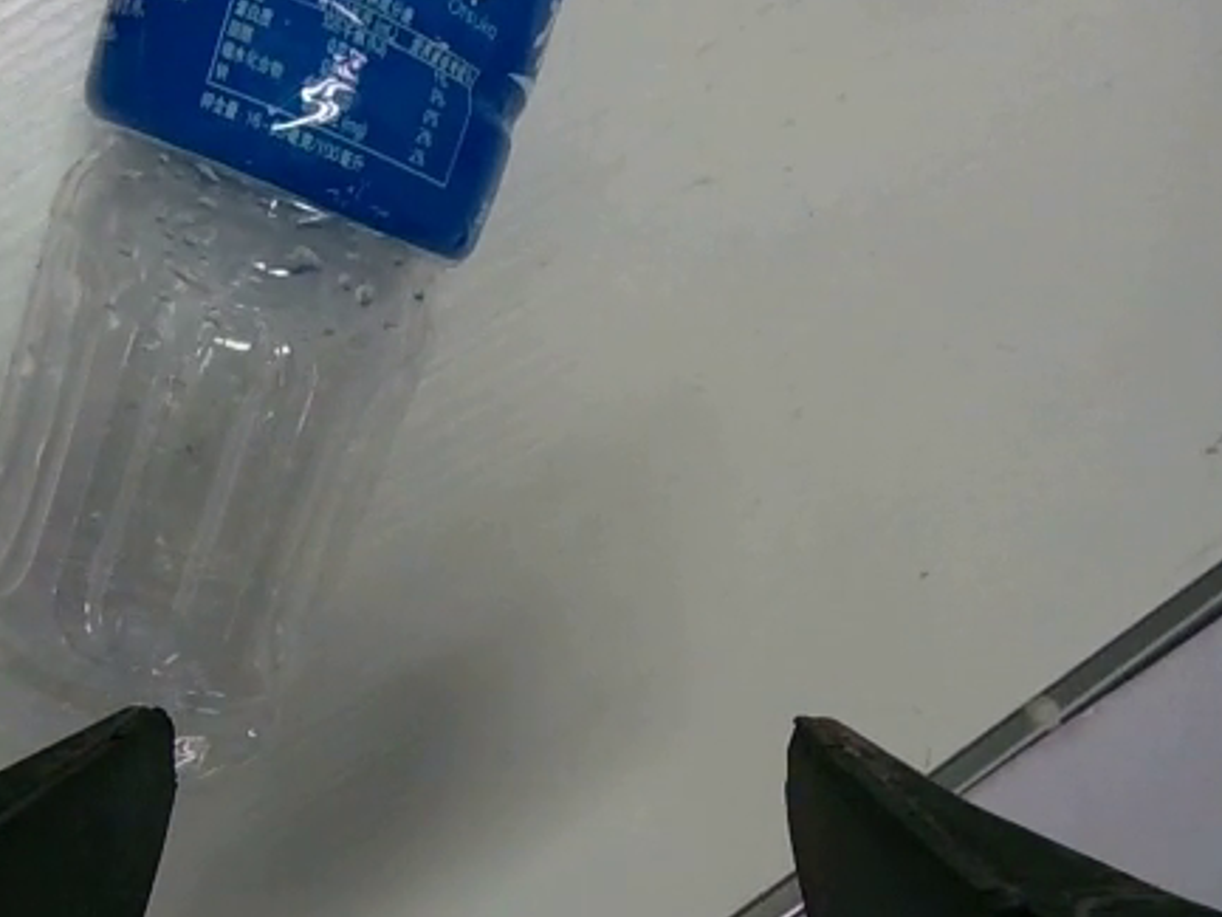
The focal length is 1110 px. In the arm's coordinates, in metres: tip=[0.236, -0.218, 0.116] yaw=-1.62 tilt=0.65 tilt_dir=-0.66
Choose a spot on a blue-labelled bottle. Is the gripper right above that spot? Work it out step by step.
Blue-labelled bottle: at (306, 86)
Spot straight below the gripper: (303, 534)
Offset right in the picture ≈ -0.009 m
Offset up in the picture ≈ 0.083 m
Picture right, in the arm's axes = (cos(yaw), sin(yaw)) = (cos(-1.62), sin(-1.62)) = (-0.049, -0.999)
Picture up, in the arm's axes = (-sin(yaw), cos(yaw)) = (0.999, -0.049)
Move = offset right × picture right + offset up × picture up = -0.009 × (-0.049, -0.999) + 0.083 × (0.999, -0.049) = (0.083, 0.005) m
Target = tip + move = (0.236, -0.218) + (0.083, 0.005) = (0.319, -0.213) m
Distance to move = √(0.083² + 0.005²) = 0.083 m
Lined up (within 0.02 m)? 0.083 ≥ 0.02, so no
